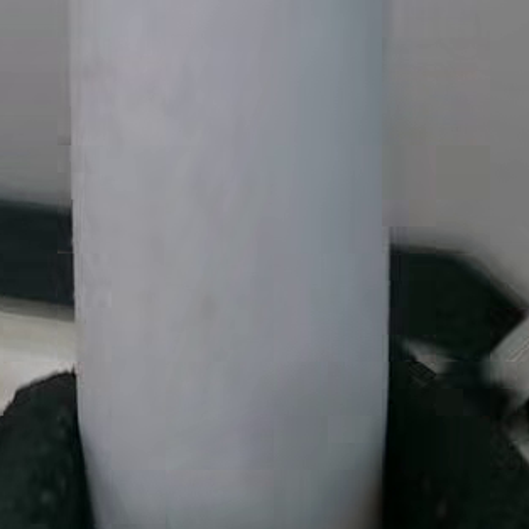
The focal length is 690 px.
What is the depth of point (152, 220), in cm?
6.8
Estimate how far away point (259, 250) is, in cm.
6.6
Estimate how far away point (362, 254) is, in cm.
7.0
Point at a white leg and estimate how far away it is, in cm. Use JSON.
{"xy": [227, 59], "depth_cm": 6.4}
